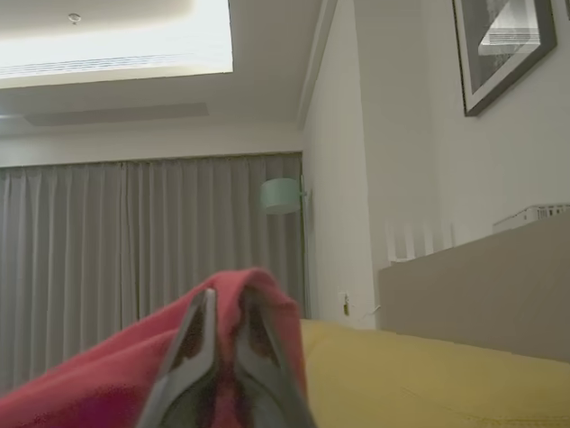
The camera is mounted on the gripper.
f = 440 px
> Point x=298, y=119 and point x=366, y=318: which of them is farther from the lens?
Point x=298, y=119.
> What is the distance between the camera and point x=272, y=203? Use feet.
10.7 feet.
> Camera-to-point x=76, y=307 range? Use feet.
11.6 feet.
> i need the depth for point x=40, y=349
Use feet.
11.3 feet.
